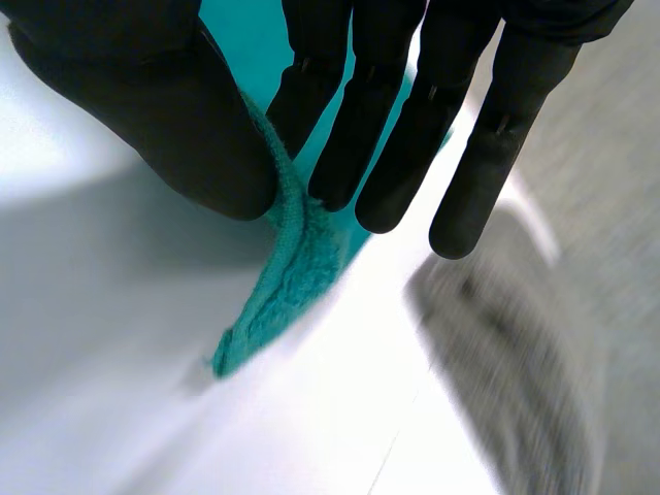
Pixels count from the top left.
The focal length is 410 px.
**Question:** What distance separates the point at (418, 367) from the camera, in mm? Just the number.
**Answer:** 257

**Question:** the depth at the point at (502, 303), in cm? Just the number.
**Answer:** 24.3

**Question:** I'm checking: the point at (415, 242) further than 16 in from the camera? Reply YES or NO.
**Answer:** NO

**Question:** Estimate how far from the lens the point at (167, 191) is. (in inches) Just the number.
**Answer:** 7.3

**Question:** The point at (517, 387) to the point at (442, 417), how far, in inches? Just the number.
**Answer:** 1.9

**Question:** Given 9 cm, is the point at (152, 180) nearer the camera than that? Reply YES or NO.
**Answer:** NO

